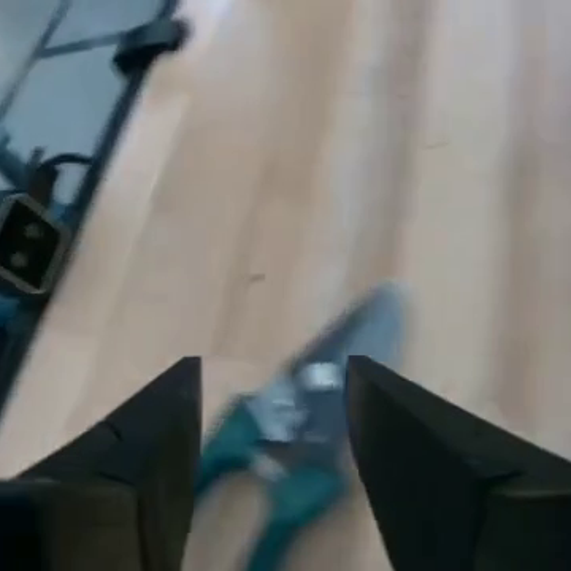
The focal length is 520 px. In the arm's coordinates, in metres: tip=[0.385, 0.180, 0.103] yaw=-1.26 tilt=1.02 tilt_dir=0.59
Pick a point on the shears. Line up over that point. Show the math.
Shears: at (298, 421)
Spot straight below the gripper: (361, 481)
Gap right in the image ≈ -0.016 m
Gap up in the image ≈ 0.019 m
Image right, in the arm's axes = (cos(yaw), sin(yaw)) = (cos(-1.26), sin(-1.26)) = (0.306, -0.952)
Image up, in the arm's axes = (-sin(yaw), cos(yaw)) = (0.952, 0.306)
Move = gap right × image right + gap up × image up = -0.016 × (0.306, -0.952) + 0.019 × (0.952, 0.306) = (0.013, 0.021) m
New position = tip + move = (0.385, 0.180) + (0.013, 0.021) = (0.398, 0.201) m
Length of the move = √(0.013² + 0.021²) = 0.025 m
Lined up before the move (within 0.02 m)? 0.025 ≥ 0.02, so no
